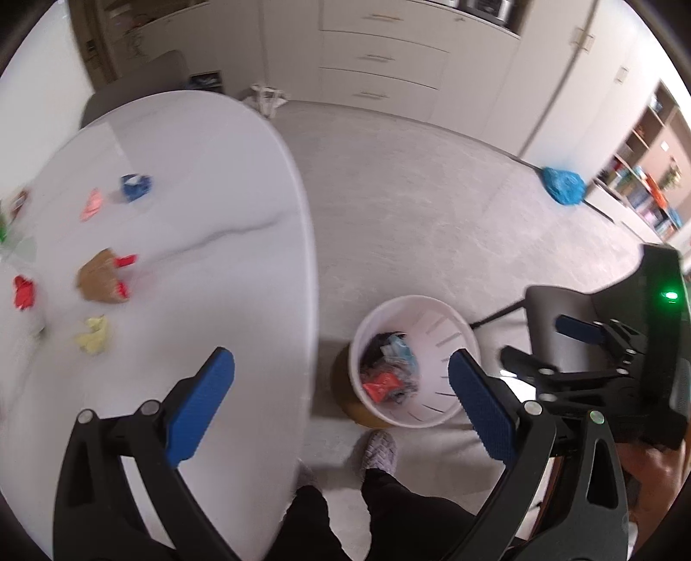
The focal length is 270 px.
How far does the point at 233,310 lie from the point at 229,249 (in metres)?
0.073

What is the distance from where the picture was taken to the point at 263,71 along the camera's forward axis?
1.413 metres

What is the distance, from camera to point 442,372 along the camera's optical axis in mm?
554

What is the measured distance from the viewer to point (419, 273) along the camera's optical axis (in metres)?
1.127

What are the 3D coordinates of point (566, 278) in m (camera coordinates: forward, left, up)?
(1.187, -1.383, 0.011)

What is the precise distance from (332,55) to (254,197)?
1.653 m

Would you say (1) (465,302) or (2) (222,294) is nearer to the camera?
(2) (222,294)

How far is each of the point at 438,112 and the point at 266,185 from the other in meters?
1.754

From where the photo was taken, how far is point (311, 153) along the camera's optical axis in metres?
1.416

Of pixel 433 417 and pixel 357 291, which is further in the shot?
pixel 357 291

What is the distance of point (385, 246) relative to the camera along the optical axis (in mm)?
1176

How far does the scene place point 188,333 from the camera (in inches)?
9.20

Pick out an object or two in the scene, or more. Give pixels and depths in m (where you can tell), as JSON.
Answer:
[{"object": "yellow wad", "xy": [93, 337]}, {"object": "pink scrap", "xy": [92, 205]}, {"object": "blue wad", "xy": [136, 187], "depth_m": 0.292}, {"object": "red wad", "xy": [24, 291]}, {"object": "white table", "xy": [216, 181], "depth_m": 0.319}, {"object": "brown paper wad", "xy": [97, 276]}]

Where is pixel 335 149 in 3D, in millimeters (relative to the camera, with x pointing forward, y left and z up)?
(1441, 28, 771)

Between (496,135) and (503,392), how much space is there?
2.091 meters

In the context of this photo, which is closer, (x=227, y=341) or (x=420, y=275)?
(x=227, y=341)

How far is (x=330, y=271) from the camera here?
1106 millimetres

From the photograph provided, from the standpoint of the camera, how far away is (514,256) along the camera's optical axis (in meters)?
1.214
